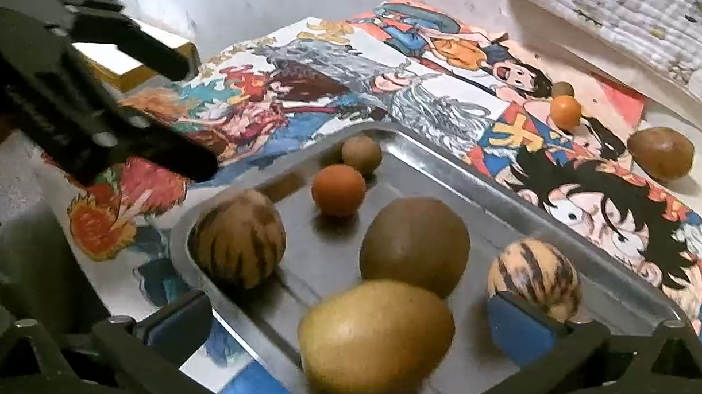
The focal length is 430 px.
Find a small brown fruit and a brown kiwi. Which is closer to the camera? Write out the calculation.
Small brown fruit: pixel (362, 155), depth ≈ 29.8 cm
Brown kiwi: pixel (413, 247), depth ≈ 20.7 cm
Compare the depths: 20.7 < 29.8
Answer: brown kiwi
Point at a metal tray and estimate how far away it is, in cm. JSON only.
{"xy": [505, 192], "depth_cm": 29.1}
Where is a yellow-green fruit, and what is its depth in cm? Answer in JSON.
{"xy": [373, 339], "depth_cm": 16.0}
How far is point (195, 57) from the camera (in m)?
1.019
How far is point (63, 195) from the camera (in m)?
0.243
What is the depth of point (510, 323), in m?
0.115
